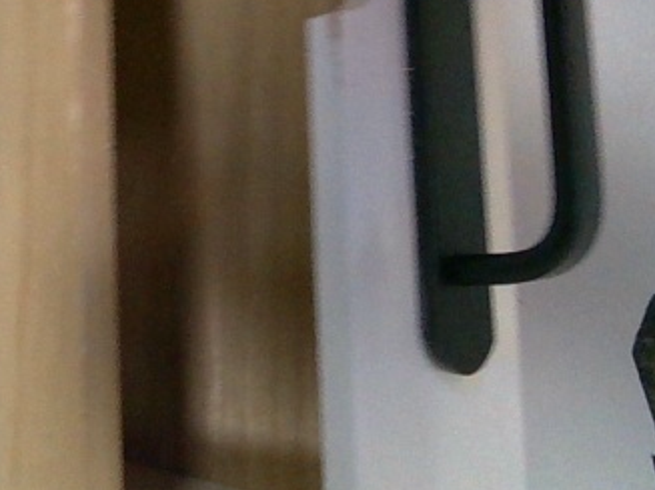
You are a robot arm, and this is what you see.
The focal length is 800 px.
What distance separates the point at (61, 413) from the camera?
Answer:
Approximately 7.5 inches.
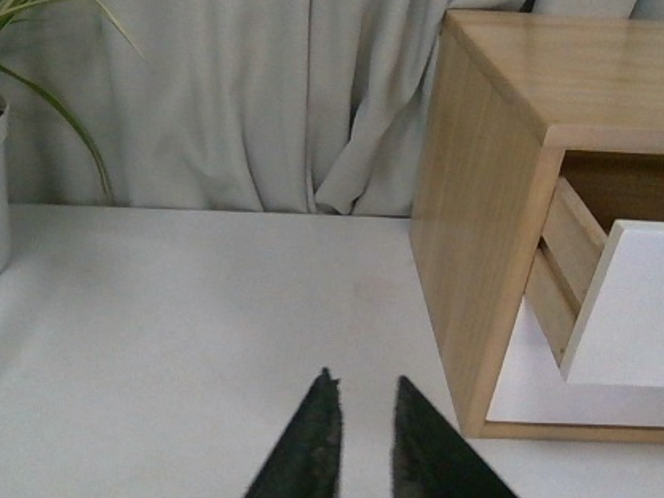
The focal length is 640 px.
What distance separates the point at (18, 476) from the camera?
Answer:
Approximately 14.7 inches.
